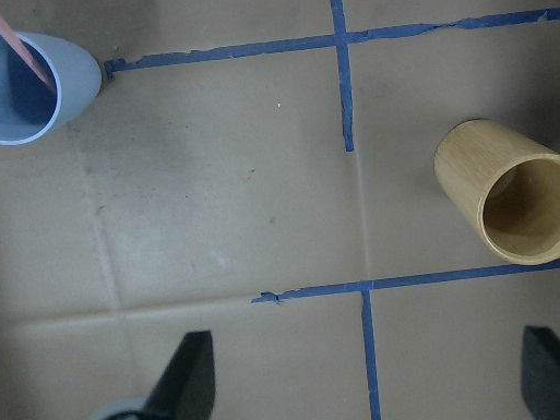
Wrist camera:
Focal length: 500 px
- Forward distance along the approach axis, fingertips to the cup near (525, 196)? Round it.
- ~11 in
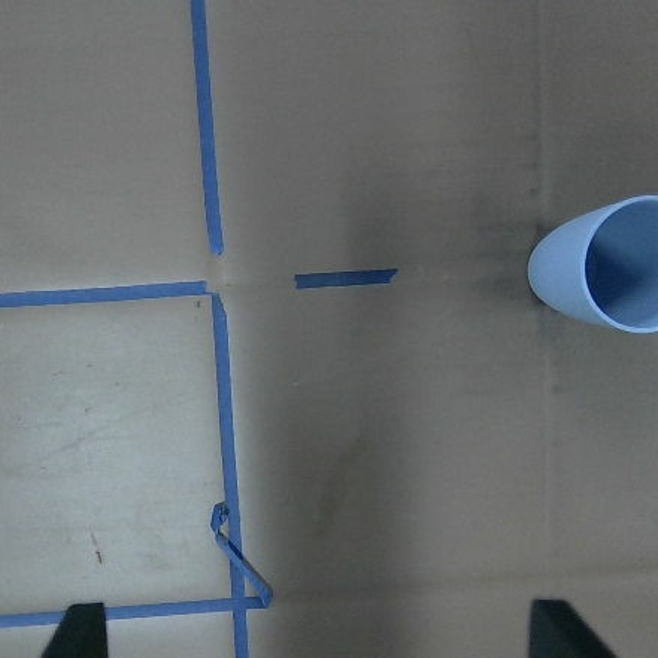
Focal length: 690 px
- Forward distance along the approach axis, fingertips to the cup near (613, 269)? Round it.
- ~13 in
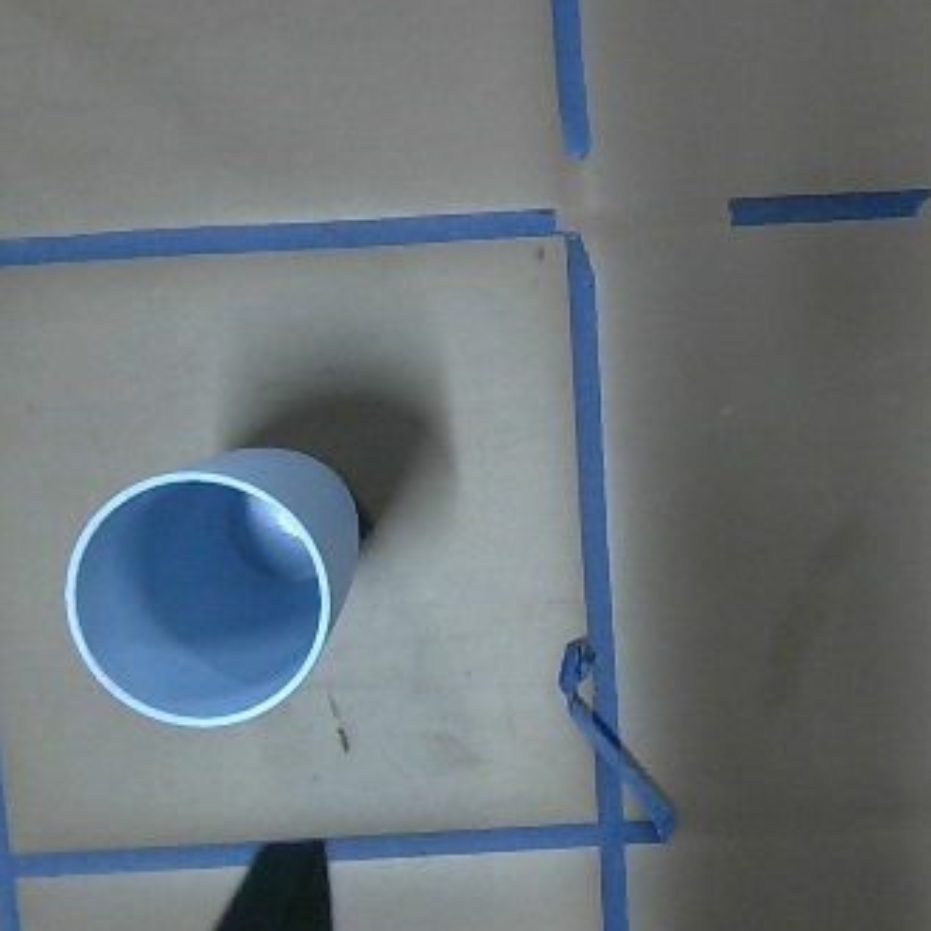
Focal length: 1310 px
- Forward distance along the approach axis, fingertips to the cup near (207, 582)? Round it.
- ~12 in
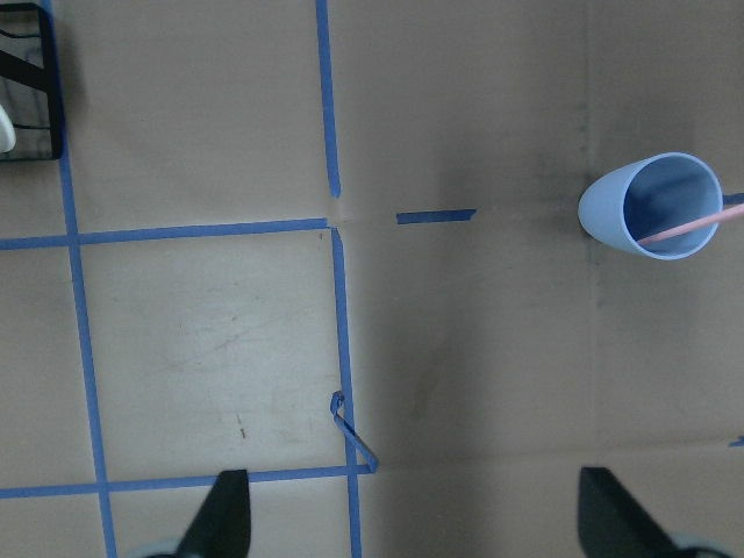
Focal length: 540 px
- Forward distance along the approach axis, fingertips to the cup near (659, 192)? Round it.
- ~12 in
